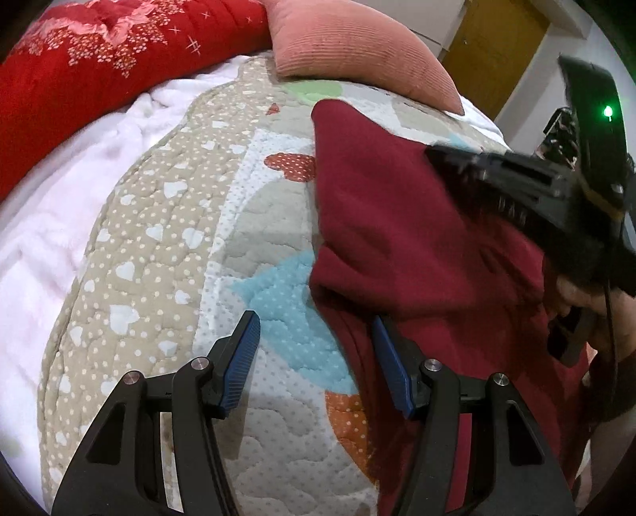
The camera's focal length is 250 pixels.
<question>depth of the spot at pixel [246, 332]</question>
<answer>0.100 m</answer>
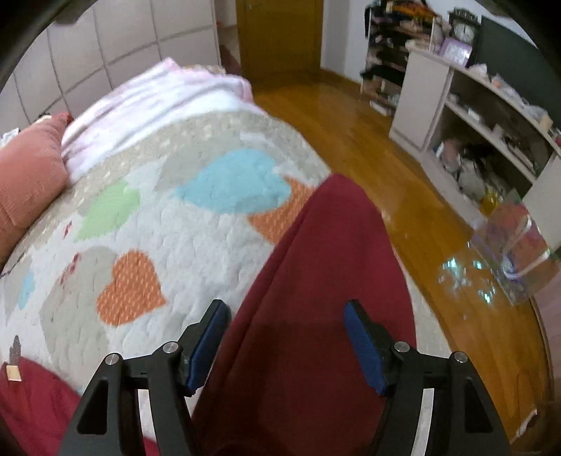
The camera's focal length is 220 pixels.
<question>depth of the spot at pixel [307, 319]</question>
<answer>0.106 m</answer>
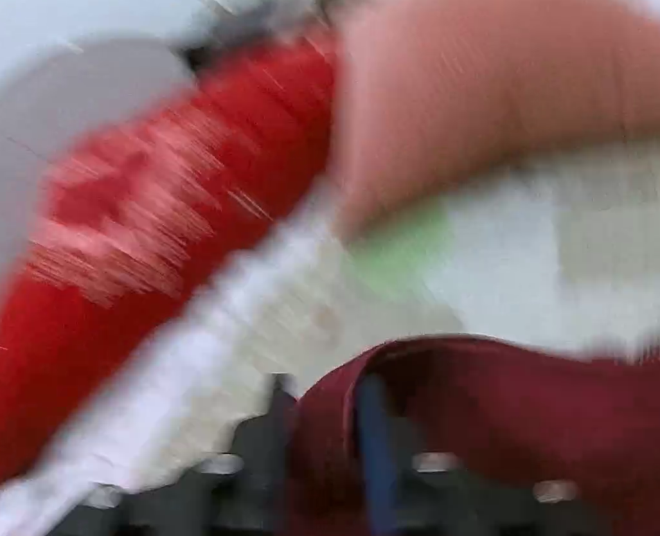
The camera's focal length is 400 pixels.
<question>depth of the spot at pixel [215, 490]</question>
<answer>0.067 m</answer>
